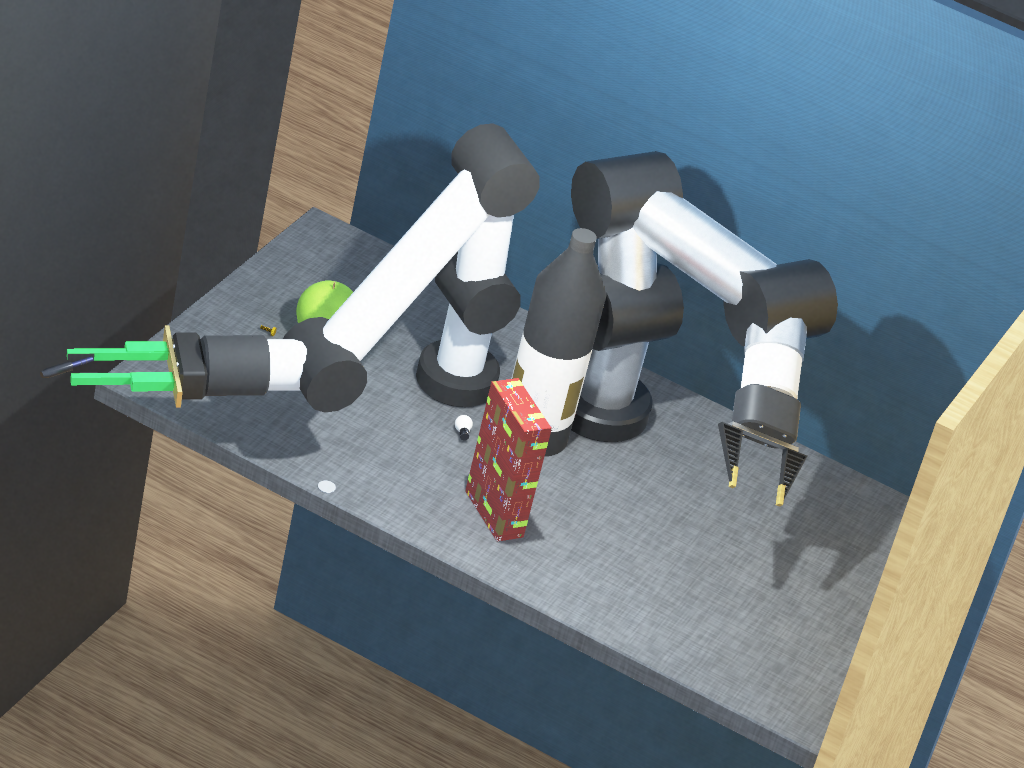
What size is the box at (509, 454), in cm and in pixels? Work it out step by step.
True span ~ 18.5 cm
Endpoints: (491, 531), (525, 389)
Apparent span = sqrt((525 - 491)**2 + (531 - 389)**2) = 146 px
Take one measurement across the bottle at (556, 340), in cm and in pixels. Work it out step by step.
True span ~ 8.5 cm
Endpoints: (523, 332), (591, 349)
Apparent span = sqrt((591 - 523)**2 + (349 - 332)**2) = 70 px
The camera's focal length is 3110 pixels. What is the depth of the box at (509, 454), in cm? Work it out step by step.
Depth = focal length * true span / apparent span = 3110 * 18.5 / 146 = 394.1 cm
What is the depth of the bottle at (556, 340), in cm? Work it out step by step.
Depth = focal length * true span / apparent span = 3110 * 8.5 / 70 = 377.6 cm
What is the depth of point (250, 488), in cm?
506.3
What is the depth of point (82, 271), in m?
4.123
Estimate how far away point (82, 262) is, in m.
4.110
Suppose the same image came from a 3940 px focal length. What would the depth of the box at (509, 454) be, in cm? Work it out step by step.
Depth = focal length * true span / apparent span = 3940 * 18.5 / 146 = 499.2 cm
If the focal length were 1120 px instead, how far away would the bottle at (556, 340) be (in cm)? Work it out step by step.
Depth = focal length * true span / apparent span = 1120 * 8.5 / 70 = 136.0 cm
